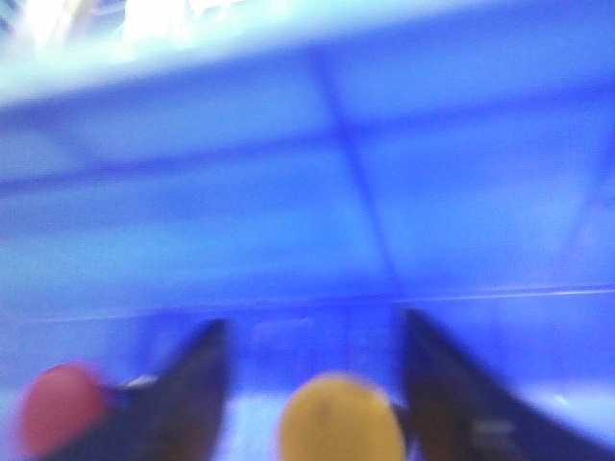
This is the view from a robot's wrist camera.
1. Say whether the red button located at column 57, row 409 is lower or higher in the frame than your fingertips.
lower
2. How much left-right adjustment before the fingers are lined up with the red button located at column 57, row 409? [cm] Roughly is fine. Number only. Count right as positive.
-8
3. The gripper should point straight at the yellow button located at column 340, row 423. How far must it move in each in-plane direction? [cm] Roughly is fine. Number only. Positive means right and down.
(1, 3)
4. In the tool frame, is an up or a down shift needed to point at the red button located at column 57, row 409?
down
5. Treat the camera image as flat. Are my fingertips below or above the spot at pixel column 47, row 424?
above
